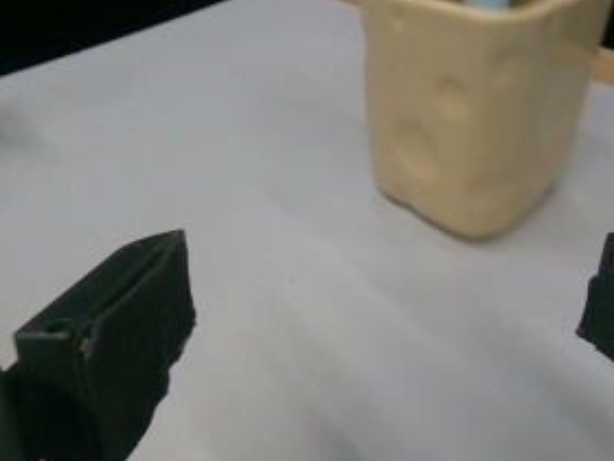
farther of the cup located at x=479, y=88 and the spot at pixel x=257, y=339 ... the spot at pixel x=257, y=339
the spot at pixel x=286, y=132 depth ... 32.9 cm
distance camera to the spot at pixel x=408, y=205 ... 25.6 cm
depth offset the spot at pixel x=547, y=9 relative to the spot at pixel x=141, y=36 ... -34.8 cm
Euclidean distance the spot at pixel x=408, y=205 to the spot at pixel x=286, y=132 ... 11.4 cm
